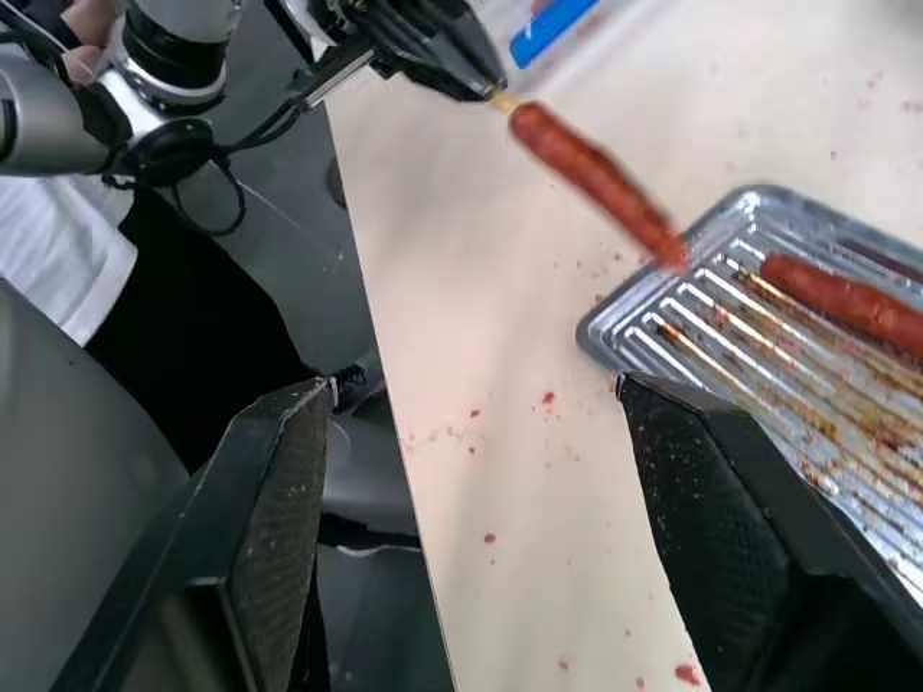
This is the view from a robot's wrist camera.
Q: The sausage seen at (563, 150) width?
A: 0.014 metres
